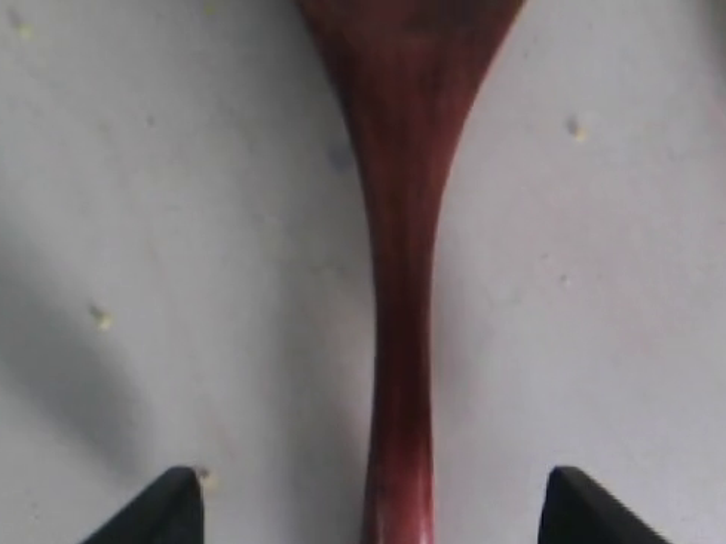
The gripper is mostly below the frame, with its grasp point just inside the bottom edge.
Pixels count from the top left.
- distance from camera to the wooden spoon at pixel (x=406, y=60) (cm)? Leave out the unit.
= 10.4
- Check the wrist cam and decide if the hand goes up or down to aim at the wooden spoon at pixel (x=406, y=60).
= up
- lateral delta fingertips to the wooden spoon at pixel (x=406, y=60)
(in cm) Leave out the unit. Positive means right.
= +0.5
